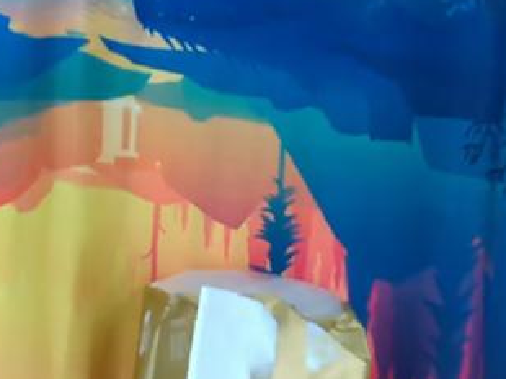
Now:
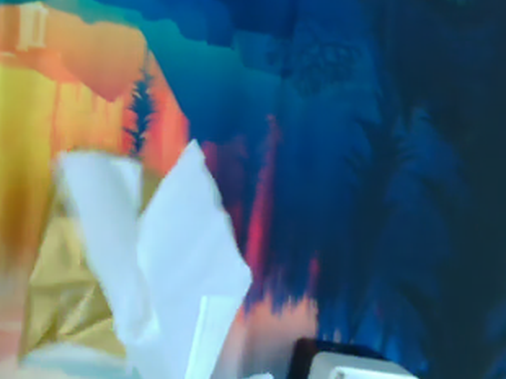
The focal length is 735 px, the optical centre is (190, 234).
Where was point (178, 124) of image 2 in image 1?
[331, 257]
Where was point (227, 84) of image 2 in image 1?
[405, 194]
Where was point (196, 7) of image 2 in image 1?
[354, 88]
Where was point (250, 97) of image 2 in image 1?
[441, 212]
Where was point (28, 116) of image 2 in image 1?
[116, 254]
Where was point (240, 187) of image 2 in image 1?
[432, 347]
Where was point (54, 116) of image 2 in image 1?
[153, 253]
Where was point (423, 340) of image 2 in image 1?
out of view
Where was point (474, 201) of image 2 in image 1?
out of view
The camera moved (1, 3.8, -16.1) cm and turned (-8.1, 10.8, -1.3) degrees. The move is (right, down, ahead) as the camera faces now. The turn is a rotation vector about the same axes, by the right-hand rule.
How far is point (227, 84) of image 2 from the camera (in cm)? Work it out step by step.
Same point in image 1: (405, 194)
Lens distortion: small
Without the rotation = (405, 194) rotated by (8.1, -10.8, 1.3) degrees = (265, 95)
Shift in x = 265 - 227 = 38 px
Pixels from centre = 265 - 190 = 75 px
Depth = (focal length * move right - pixels from centre * move ahead) / shift = (735 * 1 - 75 * (-16.1)) / 38 = (735 - (-1207.5)) / 38 = 1942.5 / 38 = 51.1 cm
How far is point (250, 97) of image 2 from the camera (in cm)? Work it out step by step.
Same point in image 1: (441, 212)
Lens distortion: small
Without the rotation = (441, 212) rotated by (8.1, -10.8, 1.3) degrees = (298, 114)
Shift in x = 298 - 250 = 48 px
Pixels from centre = 298 - 190 = 108 px
Depth = (focal length * move right - pixels from centre * move ahead) / shift = (735 * 1 - 108 * (-16.1)) / 48 = (735 - (-1738.8)) / 48 = 2473.8 / 48 = 51.5 cm
